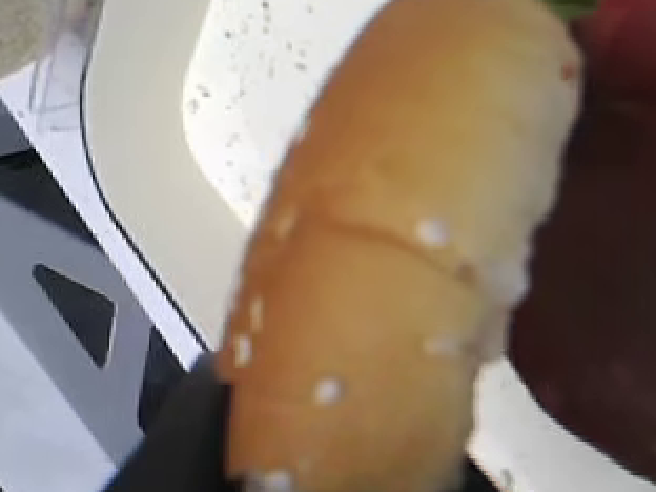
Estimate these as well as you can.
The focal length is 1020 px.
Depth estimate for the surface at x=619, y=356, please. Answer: I'd estimate 14.1 cm.
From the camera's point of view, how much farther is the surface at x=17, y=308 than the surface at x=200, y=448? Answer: Something like 32.5 cm.
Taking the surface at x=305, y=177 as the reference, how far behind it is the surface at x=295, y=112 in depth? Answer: The surface at x=295, y=112 sits 13.3 cm further back.
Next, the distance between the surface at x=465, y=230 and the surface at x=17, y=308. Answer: About 36.4 cm, straight-line.
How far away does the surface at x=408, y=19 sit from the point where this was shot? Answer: Estimated at 9.3 cm.
